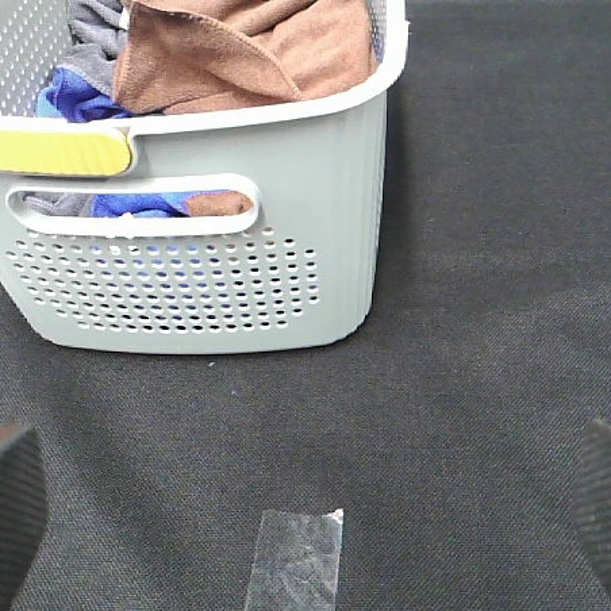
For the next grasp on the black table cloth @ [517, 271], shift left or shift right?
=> Right
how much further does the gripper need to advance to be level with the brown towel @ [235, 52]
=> Around 37.7 centimeters
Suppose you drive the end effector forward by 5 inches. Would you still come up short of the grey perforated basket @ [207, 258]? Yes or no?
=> Yes
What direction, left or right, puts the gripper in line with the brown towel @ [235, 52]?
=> Left
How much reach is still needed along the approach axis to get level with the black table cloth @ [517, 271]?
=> Around 33.5 centimeters
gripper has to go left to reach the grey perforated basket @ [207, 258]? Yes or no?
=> Yes
